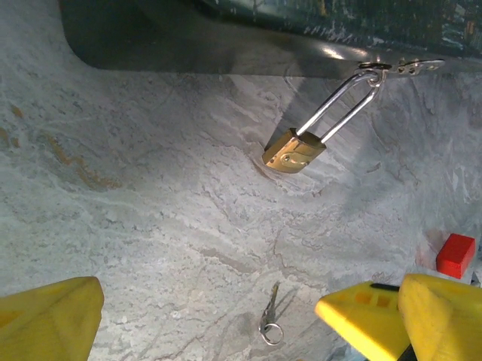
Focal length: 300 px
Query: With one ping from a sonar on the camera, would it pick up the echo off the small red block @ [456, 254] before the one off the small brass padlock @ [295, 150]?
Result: No
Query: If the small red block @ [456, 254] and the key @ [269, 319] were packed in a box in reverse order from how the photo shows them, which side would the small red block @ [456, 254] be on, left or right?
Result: Left
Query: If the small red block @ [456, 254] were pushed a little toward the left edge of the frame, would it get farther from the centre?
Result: No
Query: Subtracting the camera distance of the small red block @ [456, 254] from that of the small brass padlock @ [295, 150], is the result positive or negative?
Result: Negative
